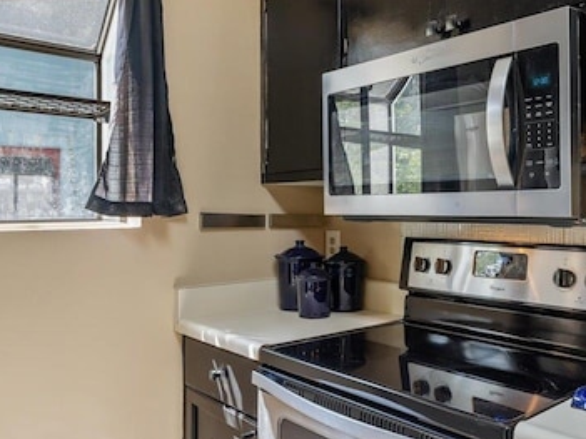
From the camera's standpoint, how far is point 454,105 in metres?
1.38

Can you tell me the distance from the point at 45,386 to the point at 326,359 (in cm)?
91

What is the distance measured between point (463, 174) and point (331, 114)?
0.54 metres

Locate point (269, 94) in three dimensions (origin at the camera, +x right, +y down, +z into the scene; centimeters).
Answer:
(-8, -46, 219)

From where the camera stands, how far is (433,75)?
1.43 m

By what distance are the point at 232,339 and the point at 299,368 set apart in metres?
0.35

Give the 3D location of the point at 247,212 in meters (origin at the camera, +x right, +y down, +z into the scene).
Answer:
(-0.16, -0.03, 2.25)

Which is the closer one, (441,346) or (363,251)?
(441,346)

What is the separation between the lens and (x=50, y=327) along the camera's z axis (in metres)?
1.87

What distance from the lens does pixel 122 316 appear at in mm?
1990

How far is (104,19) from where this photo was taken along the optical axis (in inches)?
84.2

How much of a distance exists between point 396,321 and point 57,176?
1225 millimetres

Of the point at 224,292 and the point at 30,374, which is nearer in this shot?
the point at 30,374

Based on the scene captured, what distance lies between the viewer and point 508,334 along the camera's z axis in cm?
161

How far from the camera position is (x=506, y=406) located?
1.10 metres

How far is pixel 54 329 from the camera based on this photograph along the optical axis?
187cm

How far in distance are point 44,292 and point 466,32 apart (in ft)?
4.68

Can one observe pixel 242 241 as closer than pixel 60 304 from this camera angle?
No

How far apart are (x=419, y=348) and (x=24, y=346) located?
3.79 feet

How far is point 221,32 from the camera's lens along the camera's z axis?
7.12 ft

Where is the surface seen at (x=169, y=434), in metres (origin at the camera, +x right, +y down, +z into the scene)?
(-0.41, 0.74, 2.07)
